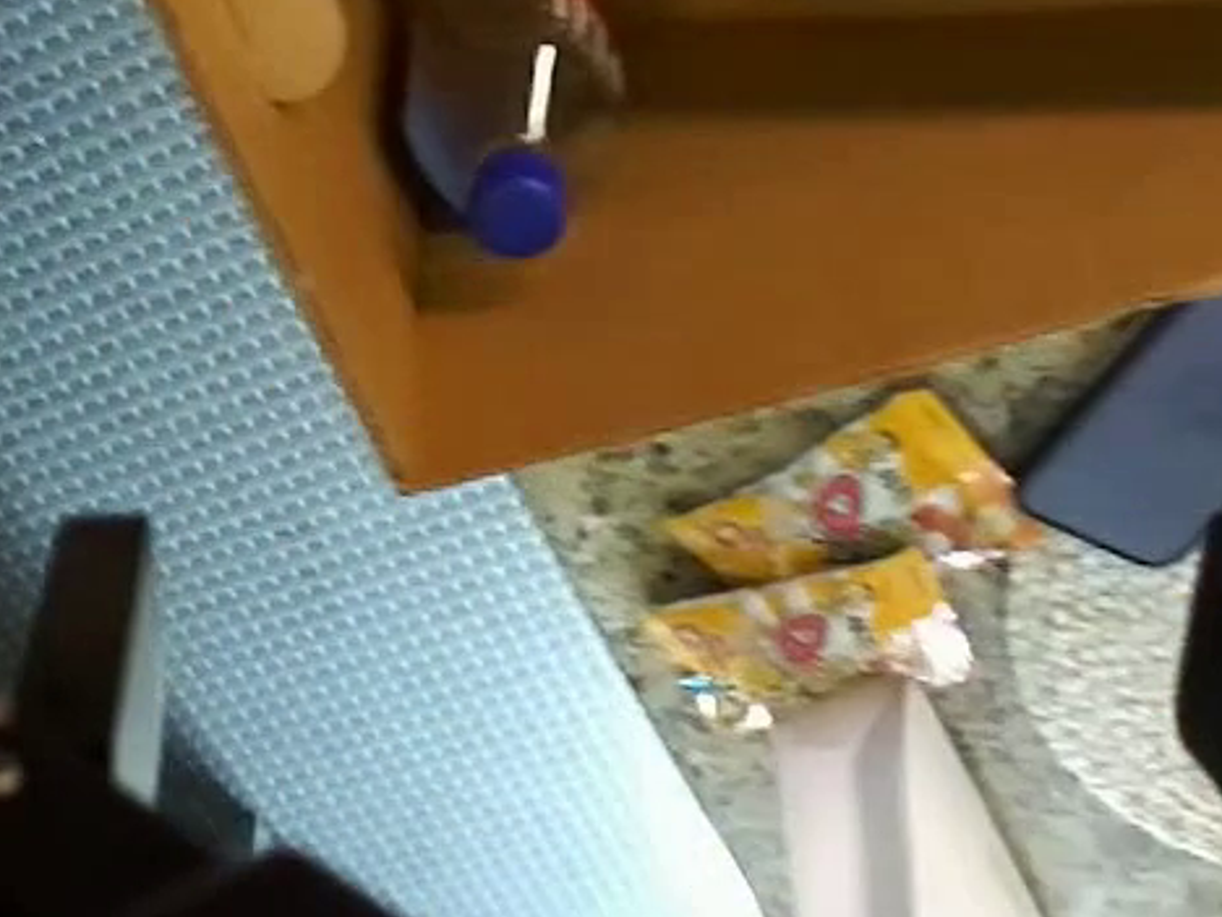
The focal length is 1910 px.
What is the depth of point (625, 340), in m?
0.568
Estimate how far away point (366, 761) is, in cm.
217.6
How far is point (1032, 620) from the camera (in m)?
0.737
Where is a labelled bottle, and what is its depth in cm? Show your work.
Location: (518, 87)
Edge pixels: (409, 70), (624, 96)
Span in the image = √((624 - 409)² + (96 - 70)²) = 217 px
True span ≈ 7.1 cm
Depth = focal length × true span / span in the image = 1910 × 7.1 / 217 = 62.5 cm
